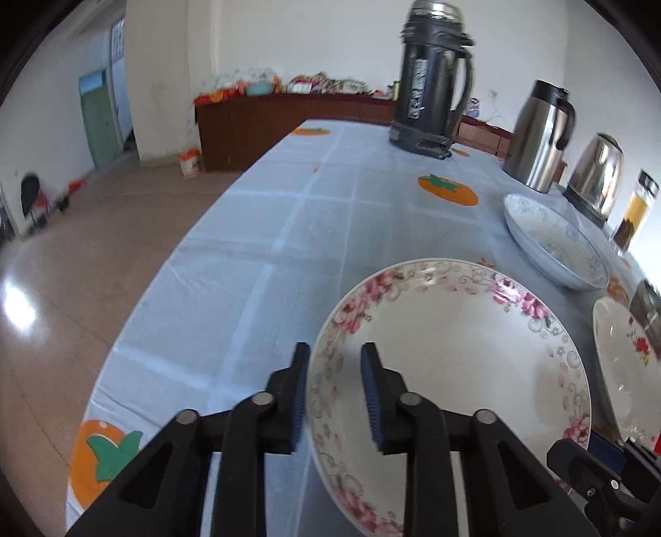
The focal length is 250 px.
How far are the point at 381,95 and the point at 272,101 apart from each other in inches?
37.18

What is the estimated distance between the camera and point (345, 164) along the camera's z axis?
1.100ft

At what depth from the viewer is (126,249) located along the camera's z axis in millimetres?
1429

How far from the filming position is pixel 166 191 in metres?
2.019

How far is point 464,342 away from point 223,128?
2.564m

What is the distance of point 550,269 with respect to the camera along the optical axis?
181mm

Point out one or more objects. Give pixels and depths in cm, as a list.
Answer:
- pink plate (455, 364): 13.4 cm
- table (289, 231): 21.5 cm

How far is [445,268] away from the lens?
0.154 meters

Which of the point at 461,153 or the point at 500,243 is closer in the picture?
the point at 500,243

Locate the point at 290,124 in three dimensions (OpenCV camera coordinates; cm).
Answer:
(-36.8, -136.5, 184.5)

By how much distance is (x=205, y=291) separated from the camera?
0.166 meters

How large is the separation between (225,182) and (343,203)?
2.281m

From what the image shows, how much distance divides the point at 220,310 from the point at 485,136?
2345 mm

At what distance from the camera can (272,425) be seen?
0.065 meters

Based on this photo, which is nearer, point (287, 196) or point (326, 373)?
point (326, 373)

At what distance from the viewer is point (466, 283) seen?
0.154 m

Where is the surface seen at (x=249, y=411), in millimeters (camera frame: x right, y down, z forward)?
(-25, 38, 67)
